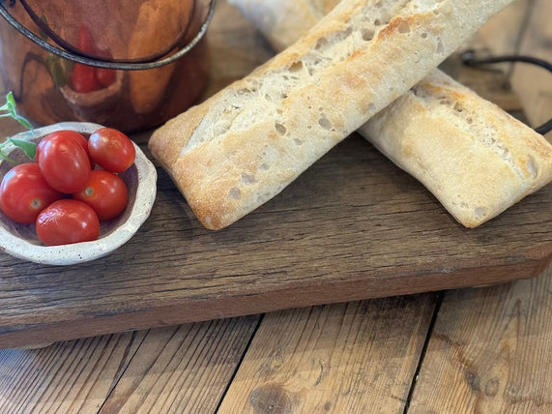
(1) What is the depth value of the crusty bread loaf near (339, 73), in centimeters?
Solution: 59.3 centimeters.
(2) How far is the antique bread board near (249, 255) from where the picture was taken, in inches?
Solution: 22.8 inches.
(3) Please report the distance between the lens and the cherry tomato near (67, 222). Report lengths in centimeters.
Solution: 55.1 centimeters.
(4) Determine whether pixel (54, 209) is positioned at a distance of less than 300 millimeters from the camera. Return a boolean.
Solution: False
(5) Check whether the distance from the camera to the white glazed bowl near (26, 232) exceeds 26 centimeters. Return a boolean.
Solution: True
